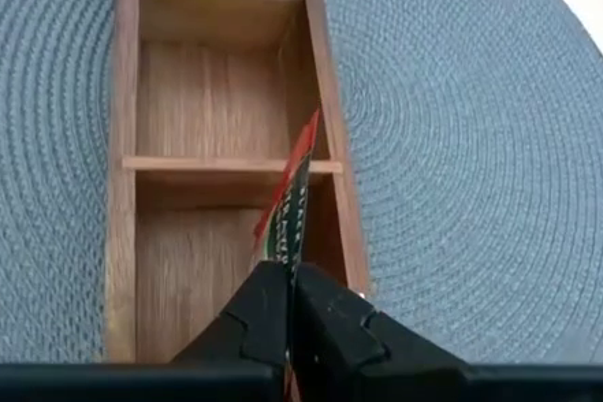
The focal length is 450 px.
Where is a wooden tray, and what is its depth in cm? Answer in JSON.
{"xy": [226, 78], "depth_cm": 19.6}
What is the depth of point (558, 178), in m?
0.22
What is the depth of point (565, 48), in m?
0.26
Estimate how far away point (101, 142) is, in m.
0.18
